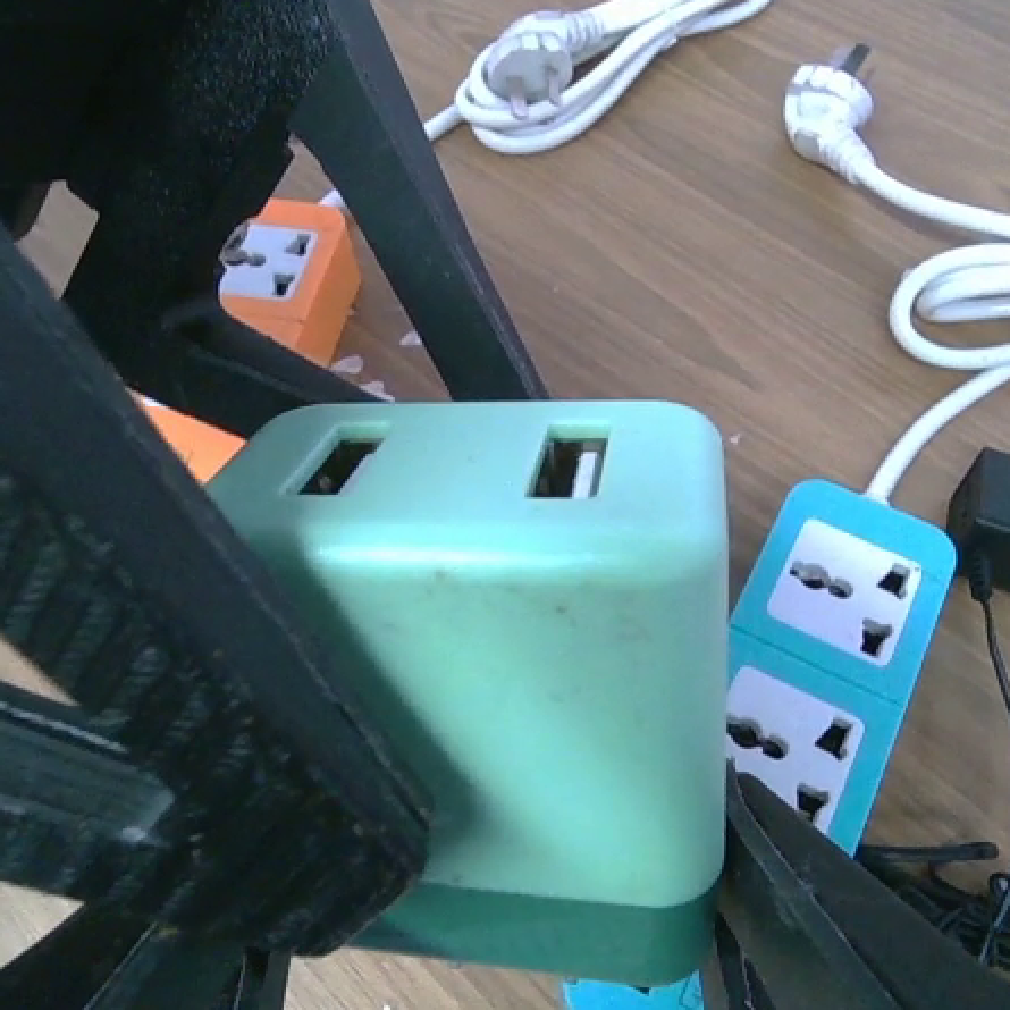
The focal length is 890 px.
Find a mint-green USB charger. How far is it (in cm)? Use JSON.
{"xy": [509, 566], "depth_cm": 5.7}
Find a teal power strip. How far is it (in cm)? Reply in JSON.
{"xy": [836, 616], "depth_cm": 23.6}
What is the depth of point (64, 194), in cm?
37.8
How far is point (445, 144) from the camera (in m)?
0.381
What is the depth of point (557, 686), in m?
0.061
